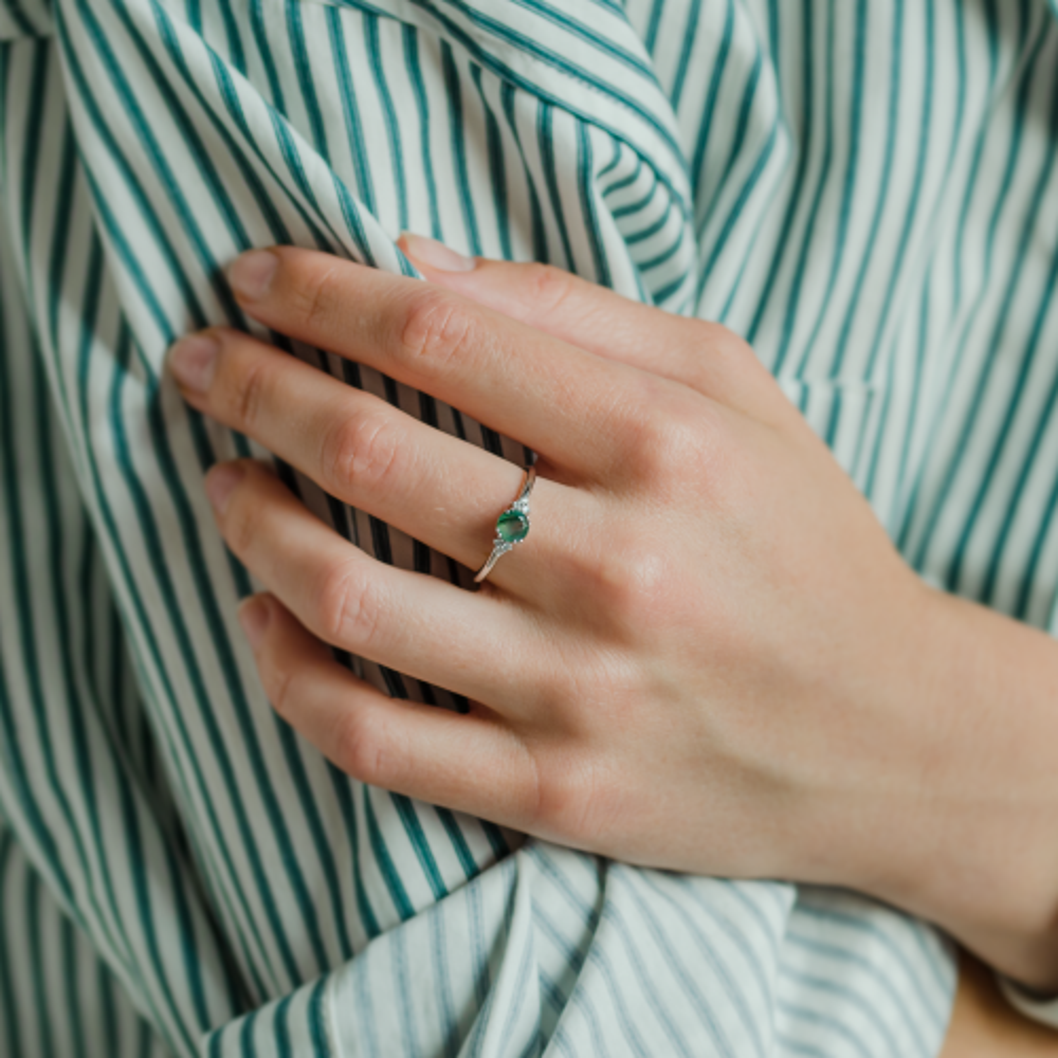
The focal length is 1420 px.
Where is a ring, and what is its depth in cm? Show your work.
Location: (511, 525)
Edge pixels: (479, 582), (534, 464)
Apparent size = √((534 - 479)² + (582 - 464)²) = 130 px
Actual size ≈ 1.9 cm
Depth = focal length × actual size / apparent size = 1420 × 1.9 / 130 = 20.8 cm
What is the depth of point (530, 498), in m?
0.208
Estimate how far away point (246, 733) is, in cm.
24.1
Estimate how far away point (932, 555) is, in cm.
27.9
